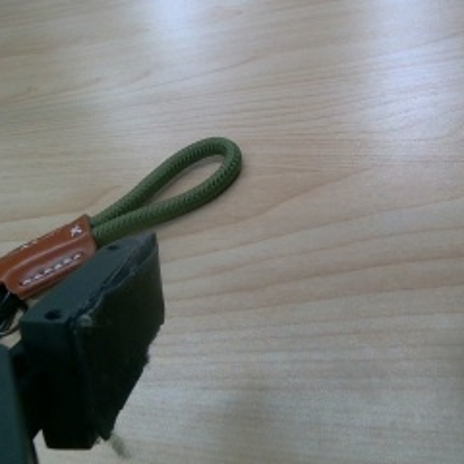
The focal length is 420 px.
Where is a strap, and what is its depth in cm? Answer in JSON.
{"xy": [130, 217], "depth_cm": 15.9}
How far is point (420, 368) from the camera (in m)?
0.112
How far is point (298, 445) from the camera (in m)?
0.105
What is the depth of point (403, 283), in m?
0.128
